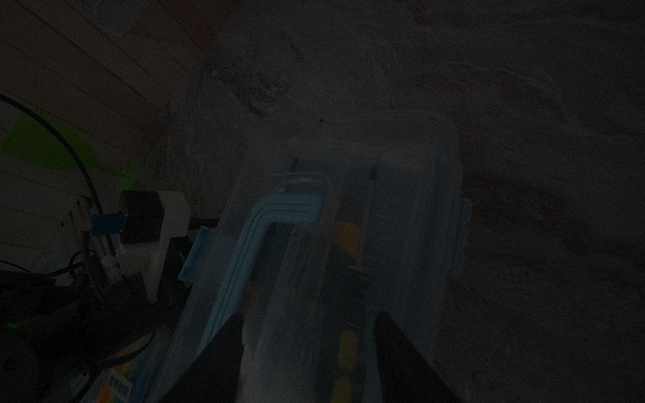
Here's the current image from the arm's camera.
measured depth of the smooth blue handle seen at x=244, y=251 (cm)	15.5
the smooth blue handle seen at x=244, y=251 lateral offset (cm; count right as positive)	-4.1
